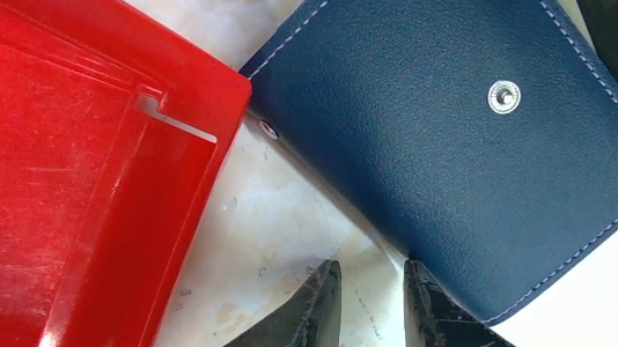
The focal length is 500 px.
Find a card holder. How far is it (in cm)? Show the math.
Position in the image: (439, 94)
Edges: (350, 202), (566, 18)
Apparent span = √((566 − 350)² + (202 − 18)²) = 284 px
Real span ≈ 7.6 cm
Distance from the camera = focal length × real span ÷ apparent span = 500 × 7.6 ÷ 284 = 13.4 cm
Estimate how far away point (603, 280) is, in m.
0.181
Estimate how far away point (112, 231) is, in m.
0.098
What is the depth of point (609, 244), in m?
0.180
